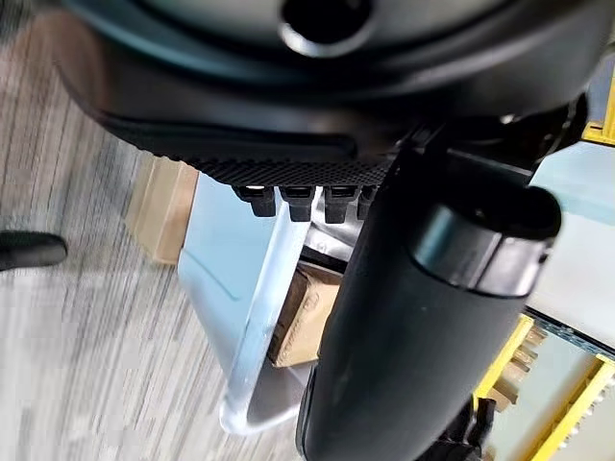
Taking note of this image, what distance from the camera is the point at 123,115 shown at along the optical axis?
54 mm

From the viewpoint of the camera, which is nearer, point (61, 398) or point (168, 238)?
point (168, 238)

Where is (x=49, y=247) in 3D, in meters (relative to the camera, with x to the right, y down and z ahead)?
(-0.494, 0.004, 0.521)

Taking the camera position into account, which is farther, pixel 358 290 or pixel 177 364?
pixel 177 364

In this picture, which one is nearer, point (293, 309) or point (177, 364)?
point (293, 309)

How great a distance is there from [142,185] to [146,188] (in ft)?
0.087

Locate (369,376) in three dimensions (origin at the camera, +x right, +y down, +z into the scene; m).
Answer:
(0.011, 0.030, 0.067)

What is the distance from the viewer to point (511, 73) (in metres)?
0.043

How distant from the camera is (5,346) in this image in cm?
56.2

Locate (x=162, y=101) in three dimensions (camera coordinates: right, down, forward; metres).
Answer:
(-0.028, -0.026, 0.052)

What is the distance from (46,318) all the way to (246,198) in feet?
2.344

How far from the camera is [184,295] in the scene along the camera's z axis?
774 millimetres

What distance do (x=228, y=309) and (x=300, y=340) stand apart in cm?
11.5

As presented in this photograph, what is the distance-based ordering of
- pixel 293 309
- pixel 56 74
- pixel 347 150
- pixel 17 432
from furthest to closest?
pixel 17 432, pixel 56 74, pixel 293 309, pixel 347 150

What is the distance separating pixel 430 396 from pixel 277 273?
0.725ft

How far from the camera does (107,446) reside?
2.674 ft

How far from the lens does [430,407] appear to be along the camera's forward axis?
0.213ft

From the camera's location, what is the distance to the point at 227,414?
0.313 meters

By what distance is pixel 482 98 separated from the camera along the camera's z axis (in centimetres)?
4.7

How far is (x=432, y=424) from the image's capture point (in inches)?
2.68

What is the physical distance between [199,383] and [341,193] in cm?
102.5

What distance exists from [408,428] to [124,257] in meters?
0.728

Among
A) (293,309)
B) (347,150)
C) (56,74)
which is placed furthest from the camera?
(56,74)
